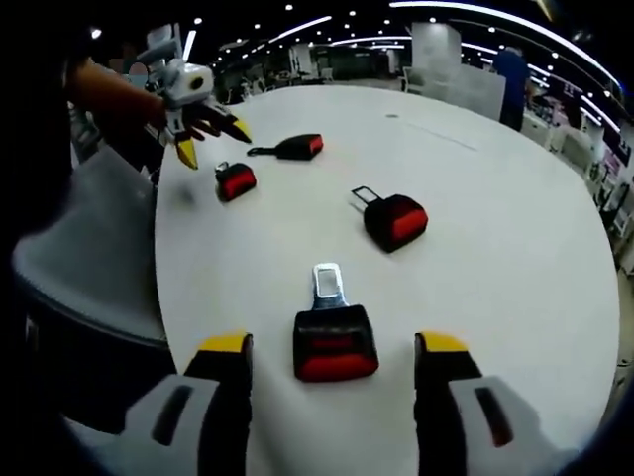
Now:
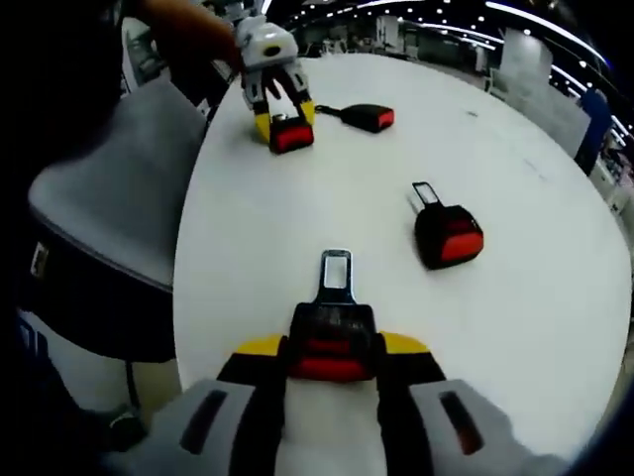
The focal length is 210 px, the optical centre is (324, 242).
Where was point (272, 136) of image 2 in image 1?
[220, 187]
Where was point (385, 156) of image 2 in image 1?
[322, 176]
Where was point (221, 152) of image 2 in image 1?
[175, 211]
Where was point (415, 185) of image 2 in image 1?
[355, 191]
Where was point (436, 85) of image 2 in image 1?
[355, 100]
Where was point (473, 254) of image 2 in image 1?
[421, 229]
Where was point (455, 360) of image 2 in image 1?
[443, 319]
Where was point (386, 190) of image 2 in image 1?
[331, 205]
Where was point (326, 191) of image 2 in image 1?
[279, 220]
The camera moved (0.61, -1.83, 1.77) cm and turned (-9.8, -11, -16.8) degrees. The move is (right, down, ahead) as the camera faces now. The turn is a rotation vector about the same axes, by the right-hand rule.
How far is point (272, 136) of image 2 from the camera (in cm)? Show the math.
Match in image 1: (220, 187)
Lens distortion: too large to triangulate
Depth: about 23.9 cm
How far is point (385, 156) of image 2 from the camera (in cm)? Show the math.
Match in image 1: (322, 176)
Lens distortion: too large to triangulate
Depth: about 23.4 cm
